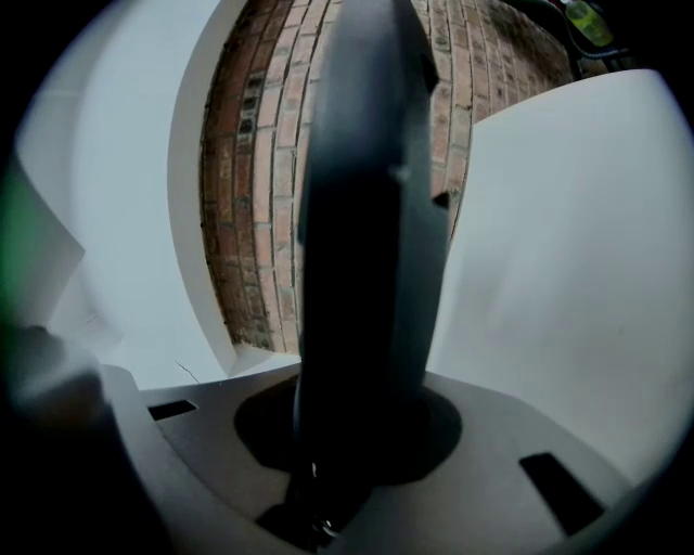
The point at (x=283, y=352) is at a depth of 48 centimeters.
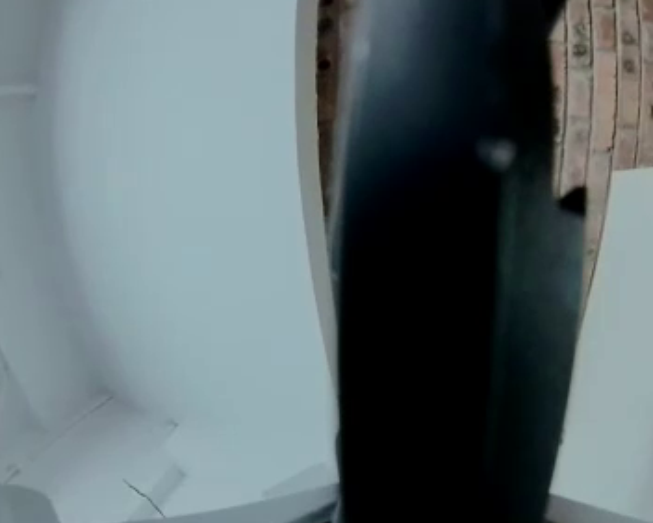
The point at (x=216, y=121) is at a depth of 39 centimeters.
